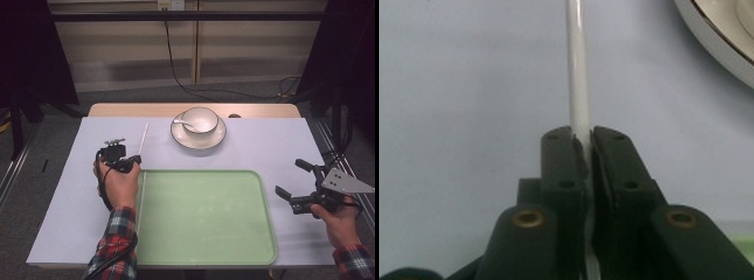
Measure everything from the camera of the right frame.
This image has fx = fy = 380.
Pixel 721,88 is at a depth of 234 mm.
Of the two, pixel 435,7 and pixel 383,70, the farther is pixel 435,7.
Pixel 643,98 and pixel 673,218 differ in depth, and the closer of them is pixel 673,218.
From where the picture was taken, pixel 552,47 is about 203 mm away.
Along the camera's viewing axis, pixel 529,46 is 198 mm out.
